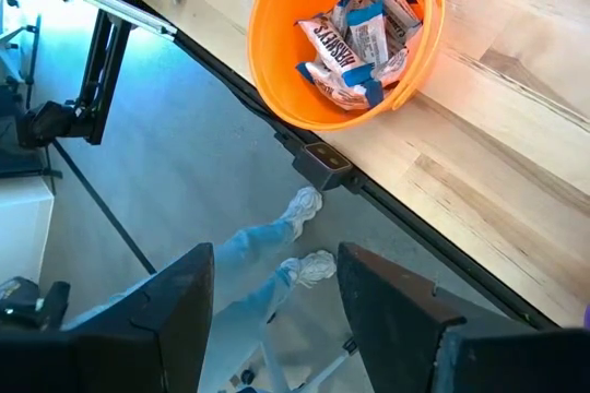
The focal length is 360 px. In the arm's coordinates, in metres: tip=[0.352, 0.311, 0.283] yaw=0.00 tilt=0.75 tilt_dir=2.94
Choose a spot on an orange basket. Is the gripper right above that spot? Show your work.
Orange basket: at (280, 48)
Going straight down, the gripper lands at: (474, 166)
Error right in the image ≈ -0.154 m
Error up in the image ≈ 0.105 m
Image right, in the arm's axes = (cos(yaw), sin(yaw)) = (cos(0.00), sin(0.00)) = (1.000, 0.000)
Image up, in the arm's axes = (-sin(yaw), cos(yaw)) = (0.000, 1.000)
Move = error right · image right + error up · image up = -0.154 · (1.000, 0.000) + 0.105 · (0.000, 1.000) = (-0.154, 0.105) m
Goal = tip + move = (0.352, 0.311) + (-0.154, 0.105) = (0.198, 0.416) m
Length of the move = √((-0.154)² + 0.105²) = 0.186 m
Lined up (within 0.02 m)? 0.186 ≥ 0.02, so no
